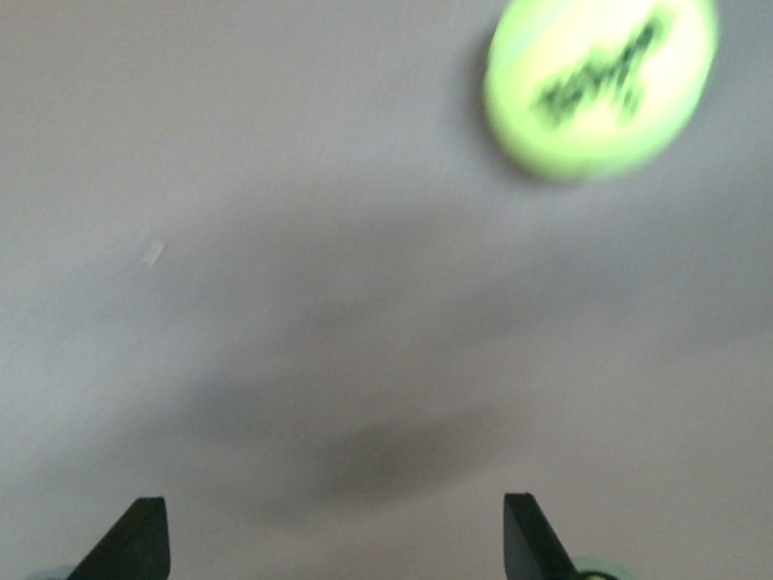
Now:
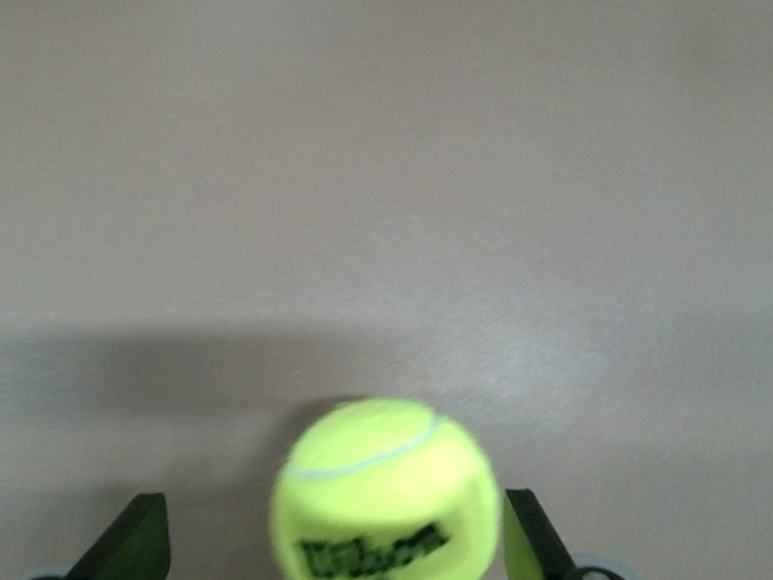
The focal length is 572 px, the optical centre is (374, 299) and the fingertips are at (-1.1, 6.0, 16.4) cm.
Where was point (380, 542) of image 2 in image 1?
[608, 58]
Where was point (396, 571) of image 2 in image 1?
[632, 76]
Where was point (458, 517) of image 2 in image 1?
[668, 10]
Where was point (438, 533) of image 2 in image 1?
[659, 29]
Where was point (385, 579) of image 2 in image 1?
[623, 88]
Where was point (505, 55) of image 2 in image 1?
out of view
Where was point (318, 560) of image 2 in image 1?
[555, 104]
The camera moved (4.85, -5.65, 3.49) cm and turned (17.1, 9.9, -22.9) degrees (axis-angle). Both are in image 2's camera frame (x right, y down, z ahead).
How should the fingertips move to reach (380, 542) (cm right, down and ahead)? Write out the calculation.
Same point in image 1: (608, 58)
Lens distortion: small
Without the rotation = (608, 58) rotated by (-17.1, -9.9, 22.9) degrees = (526, 323)
Shift in y = 323 - 542 = -219 px
Pixels from centre = 323 - 299 = 24 px
Depth = (focal length × move down - pixels from centre × move ahead) / shift = (572 × (-5.65) - 24 × 3.49) / (-219) = (-3231.8 - 83.76) / (-219) = -3315.56 / (-219) = 15.1 cm
Right of the camera = (x - centre x) × depth / focal length = (380 - 374) × 15.1 / 572 = 0.2 cm
Down from the camera = (y - centre y) × depth / focal length = (542 - 299) × 15.1 / 572 = 6.4 cm
From the fingertips = (right, down, depth) - fingertips = (0.2, 6.4, 15.1) - (-1.1, 6.0, 16.4) = (1.3, 0.4, -1.3) cm
If I closed now, would that point be between the fingertips? yes
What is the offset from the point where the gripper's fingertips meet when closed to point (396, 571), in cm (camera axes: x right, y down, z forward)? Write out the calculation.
Same point in image 1: (632, 76)
Lens distortion: small
Without the rotation = (632, 76) rotated by (-17.1, -9.9, 22.9) degrees = (541, 346)
Shift in y = 346 - 571 = -225 px
Pixels from centre = 346 - 299 = 47 px
Depth = (focal length × move down - pixels from centre × move ahead) / shift = (572 × (-5.65) - 47 × 3.49) / (-225) = (-3231.8 - 164.03) / (-225) = -3395.83 / (-225) = 15.1 cm
Right of the camera = (x - centre x) × depth / focal length = (396 - 374) × 15.1 / 572 = 0.6 cm
Down from the camera = (y - centre y) × depth / focal length = (571 - 299) × 15.1 / 572 = 7.2 cm
From the fingertips = (right, down, depth) - fingertips = (0.6, 7.2, 15.1) - (-1.1, 6.0, 16.4) = (1.7, 1.2, -1.3) cm
If I closed now, would that point be between the fingertips? maybe
